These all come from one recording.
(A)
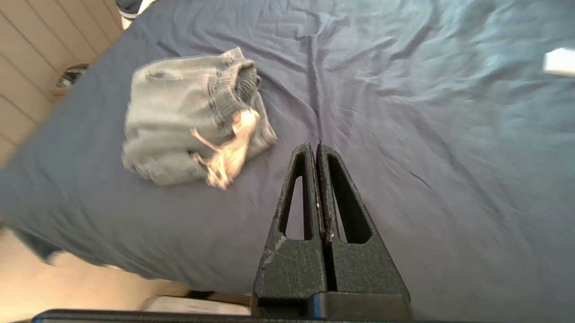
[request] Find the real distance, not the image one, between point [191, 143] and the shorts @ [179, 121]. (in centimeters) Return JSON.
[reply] {"estimate_cm": 4.1}
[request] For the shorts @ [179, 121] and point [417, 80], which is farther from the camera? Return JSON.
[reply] {"estimate": "point [417, 80]"}
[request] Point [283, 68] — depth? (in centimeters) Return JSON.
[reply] {"estimate_cm": 63.7}
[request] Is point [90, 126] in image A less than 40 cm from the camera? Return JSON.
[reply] {"estimate": false}
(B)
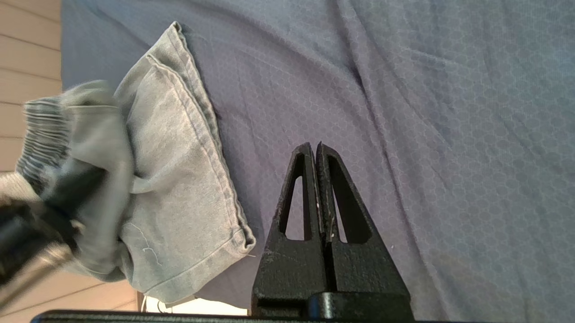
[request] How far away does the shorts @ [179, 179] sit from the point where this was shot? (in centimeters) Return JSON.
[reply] {"estimate_cm": 36.3}
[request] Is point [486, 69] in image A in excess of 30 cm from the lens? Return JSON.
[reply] {"estimate": true}
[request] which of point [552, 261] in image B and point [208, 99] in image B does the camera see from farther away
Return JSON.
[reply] {"estimate": "point [208, 99] in image B"}
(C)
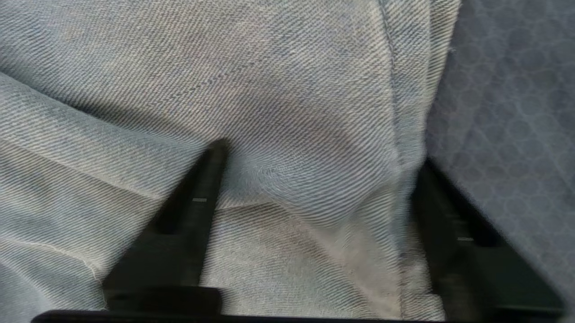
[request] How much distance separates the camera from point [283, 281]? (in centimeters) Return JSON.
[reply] {"estimate_cm": 12.9}
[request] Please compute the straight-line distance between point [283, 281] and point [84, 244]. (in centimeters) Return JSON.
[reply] {"estimate_cm": 9.6}
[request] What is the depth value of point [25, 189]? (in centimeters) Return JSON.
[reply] {"estimate_cm": 13.1}
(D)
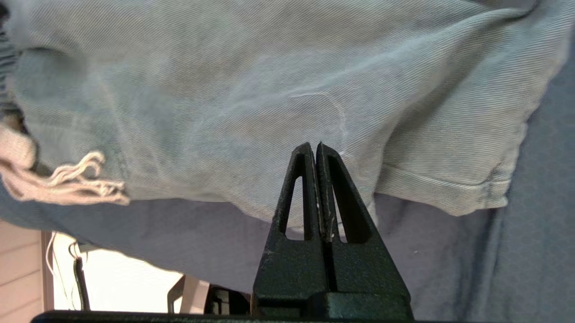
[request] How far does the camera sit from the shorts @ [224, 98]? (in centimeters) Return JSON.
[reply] {"estimate_cm": 21.1}
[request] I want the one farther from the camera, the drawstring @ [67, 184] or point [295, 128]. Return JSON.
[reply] {"estimate": "drawstring @ [67, 184]"}
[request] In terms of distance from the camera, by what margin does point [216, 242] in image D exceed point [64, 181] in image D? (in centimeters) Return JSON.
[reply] {"estimate_cm": 6.9}
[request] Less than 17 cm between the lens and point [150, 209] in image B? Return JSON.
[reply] {"estimate": false}
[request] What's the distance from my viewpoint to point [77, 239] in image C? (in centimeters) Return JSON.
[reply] {"estimate_cm": 13.5}
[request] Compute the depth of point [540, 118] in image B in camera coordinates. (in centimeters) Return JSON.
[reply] {"estimate_cm": 19.9}
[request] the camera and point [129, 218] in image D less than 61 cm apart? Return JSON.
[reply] {"estimate": true}
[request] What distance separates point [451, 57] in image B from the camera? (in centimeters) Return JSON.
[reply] {"estimate_cm": 22.4}
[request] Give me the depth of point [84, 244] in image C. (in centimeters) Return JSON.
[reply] {"estimate_cm": 13.5}
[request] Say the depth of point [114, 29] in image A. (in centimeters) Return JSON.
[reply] {"estimate_cm": 146.8}
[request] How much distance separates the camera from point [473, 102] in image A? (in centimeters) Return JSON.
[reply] {"estimate_cm": 51.3}
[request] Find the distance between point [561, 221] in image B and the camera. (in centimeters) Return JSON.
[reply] {"estimate_cm": 19.8}
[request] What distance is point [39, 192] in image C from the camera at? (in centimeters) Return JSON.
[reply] {"estimate_cm": 13.2}
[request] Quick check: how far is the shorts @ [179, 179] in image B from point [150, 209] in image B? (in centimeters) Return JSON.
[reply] {"estimate_cm": 7.6}
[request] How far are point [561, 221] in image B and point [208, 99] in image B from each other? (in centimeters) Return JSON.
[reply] {"estimate_cm": 34.0}
